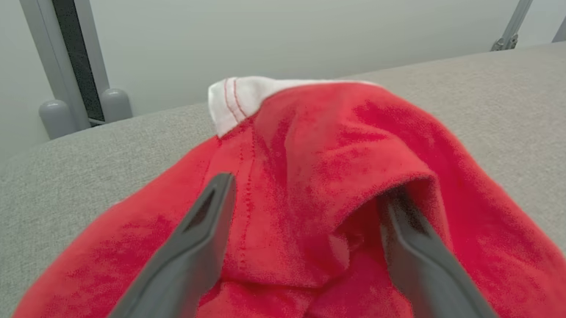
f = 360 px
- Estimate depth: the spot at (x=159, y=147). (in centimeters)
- About 28.5 cm.
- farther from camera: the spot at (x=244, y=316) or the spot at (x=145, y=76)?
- The spot at (x=145, y=76) is further away.
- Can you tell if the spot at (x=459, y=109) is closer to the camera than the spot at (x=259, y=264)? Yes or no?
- No
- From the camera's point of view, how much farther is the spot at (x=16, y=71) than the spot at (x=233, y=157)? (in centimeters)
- The gap is 34.0 cm.
